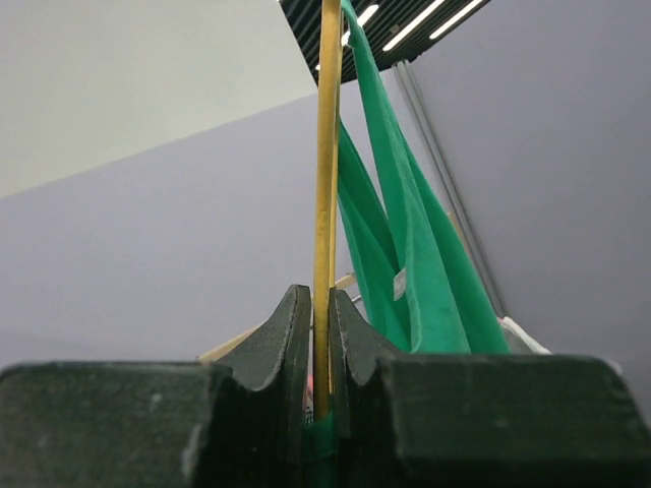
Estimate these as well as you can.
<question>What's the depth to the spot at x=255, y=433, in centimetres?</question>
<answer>approximately 4.8 centimetres</answer>
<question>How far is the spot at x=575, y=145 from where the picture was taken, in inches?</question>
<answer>approximately 30.5 inches</answer>
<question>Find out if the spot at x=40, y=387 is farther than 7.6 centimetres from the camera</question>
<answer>no</answer>
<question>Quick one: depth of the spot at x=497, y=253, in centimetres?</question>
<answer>approximately 104.0 centimetres</answer>
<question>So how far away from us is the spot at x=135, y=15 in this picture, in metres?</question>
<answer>approximately 0.824 metres</answer>
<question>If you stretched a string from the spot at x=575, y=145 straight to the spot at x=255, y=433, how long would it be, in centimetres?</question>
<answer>approximately 90.7 centimetres</answer>
